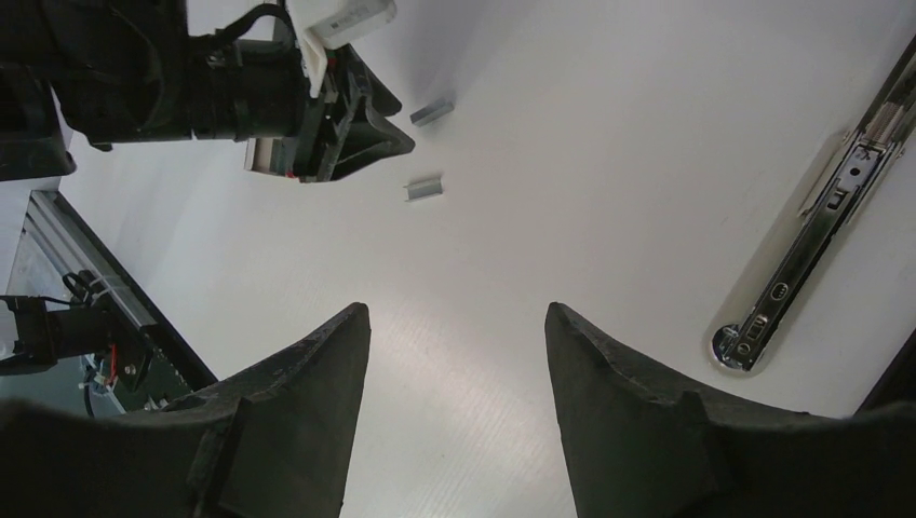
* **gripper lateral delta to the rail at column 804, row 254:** 18.7 centimeters right.
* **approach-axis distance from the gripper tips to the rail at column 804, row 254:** 7.6 centimeters.
